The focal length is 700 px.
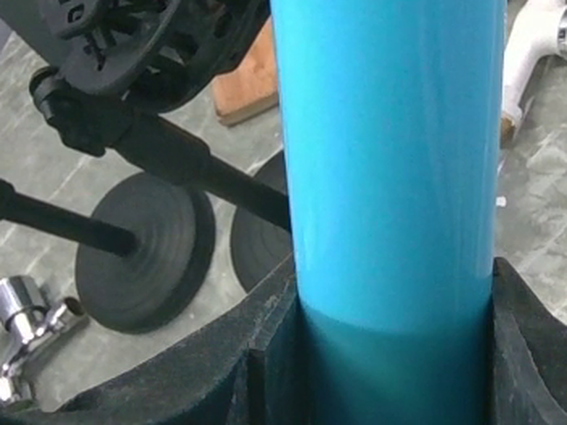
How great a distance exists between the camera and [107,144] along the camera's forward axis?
0.958 feet

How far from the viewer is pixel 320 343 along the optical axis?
0.11 meters

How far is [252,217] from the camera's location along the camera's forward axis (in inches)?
17.06

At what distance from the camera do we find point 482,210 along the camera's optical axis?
10.1 centimetres

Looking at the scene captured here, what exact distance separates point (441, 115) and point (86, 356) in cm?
45.1

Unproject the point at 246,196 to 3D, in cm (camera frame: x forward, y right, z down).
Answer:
(36.2, -1.7, -0.8)

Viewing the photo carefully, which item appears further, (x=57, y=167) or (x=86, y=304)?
(x=57, y=167)

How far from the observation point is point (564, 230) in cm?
33.3

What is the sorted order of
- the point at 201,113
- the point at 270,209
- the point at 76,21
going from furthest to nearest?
the point at 201,113, the point at 270,209, the point at 76,21

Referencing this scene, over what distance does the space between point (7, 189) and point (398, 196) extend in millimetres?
349

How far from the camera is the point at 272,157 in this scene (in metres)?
0.44

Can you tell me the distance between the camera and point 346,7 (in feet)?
0.28

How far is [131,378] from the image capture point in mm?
89

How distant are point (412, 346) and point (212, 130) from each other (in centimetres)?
40.8

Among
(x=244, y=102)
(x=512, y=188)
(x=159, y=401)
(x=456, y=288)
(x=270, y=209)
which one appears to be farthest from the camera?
(x=244, y=102)

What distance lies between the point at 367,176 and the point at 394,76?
0.01m

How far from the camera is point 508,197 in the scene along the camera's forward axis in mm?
356

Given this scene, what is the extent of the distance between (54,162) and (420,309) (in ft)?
1.74

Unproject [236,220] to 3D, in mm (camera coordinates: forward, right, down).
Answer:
(441, -26, 5)

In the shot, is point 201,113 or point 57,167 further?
point 57,167

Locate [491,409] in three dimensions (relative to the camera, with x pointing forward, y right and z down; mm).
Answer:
(111, 34, 32)

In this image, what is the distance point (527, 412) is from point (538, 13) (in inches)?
12.87

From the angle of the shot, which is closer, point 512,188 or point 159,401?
point 159,401
